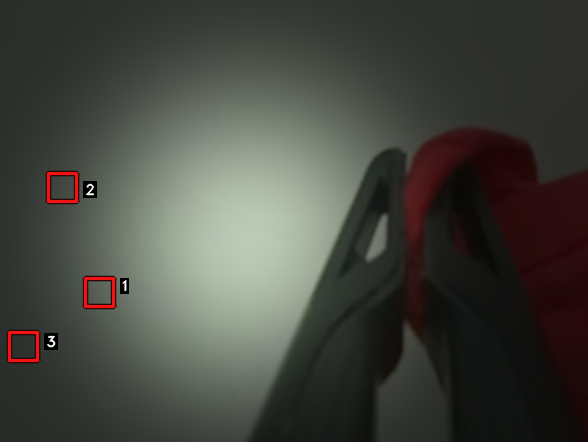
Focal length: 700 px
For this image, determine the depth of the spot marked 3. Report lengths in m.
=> 0.408
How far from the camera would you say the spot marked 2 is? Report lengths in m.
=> 0.396
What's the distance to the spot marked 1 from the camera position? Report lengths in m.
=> 0.405
